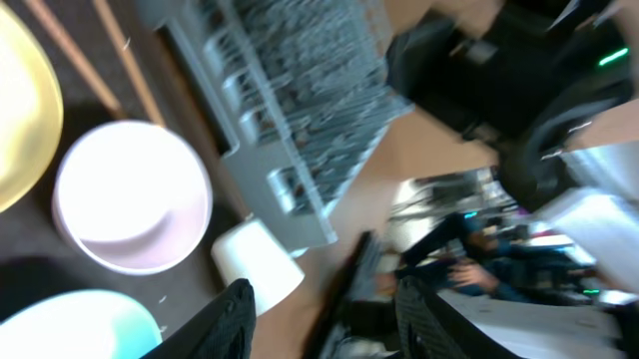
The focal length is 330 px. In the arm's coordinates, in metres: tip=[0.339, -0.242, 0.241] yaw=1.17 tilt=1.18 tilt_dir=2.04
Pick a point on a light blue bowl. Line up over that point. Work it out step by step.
Light blue bowl: pixel (85, 324)
Going straight down, the gripper lands at: (19, 289)
Gap right in the image ≈ 0.044 m
Gap up in the image ≈ -0.025 m
Image right, in the arm's axes = (cos(yaw), sin(yaw)) = (cos(1.17), sin(1.17)) = (0.390, 0.921)
Image up, in the arm's axes = (-sin(yaw), cos(yaw)) = (-0.921, 0.390)
Move = gap right × image right + gap up × image up = 0.044 × (0.390, 0.921) + (-0.025) × (-0.921, 0.390) = (0.040, 0.031) m
Target = tip + move = (0.339, -0.242) + (0.040, 0.031) = (0.379, -0.211) m
Distance to move = √(0.040² + 0.031²) = 0.051 m
Lined up to begin with (within 0.02 m)? 0.051 ≥ 0.02, so no
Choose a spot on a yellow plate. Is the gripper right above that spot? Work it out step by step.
Yellow plate: pixel (30, 88)
Going straight down, the gripper lands at: (19, 289)
Gap right in the image ≈ -0.030 m (measured in the arm's xy plane; from this camera angle, the point appears right of the landing spot)
Gap up in the image ≈ 0.143 m
Image right, in the arm's axes = (cos(yaw), sin(yaw)) = (cos(1.17), sin(1.17)) = (0.390, 0.921)
Image up, in the arm's axes = (-sin(yaw), cos(yaw)) = (-0.921, 0.390)
Move = gap right × image right + gap up × image up = -0.030 × (0.390, 0.921) + 0.143 × (-0.921, 0.390) = (-0.143, 0.028) m
Target = tip + move = (0.339, -0.242) + (-0.143, 0.028) = (0.196, -0.214) m
Distance to move = √((-0.143)² + 0.028²) = 0.146 m
Lined up (within 0.02 m)? 0.146 ≥ 0.02, so no
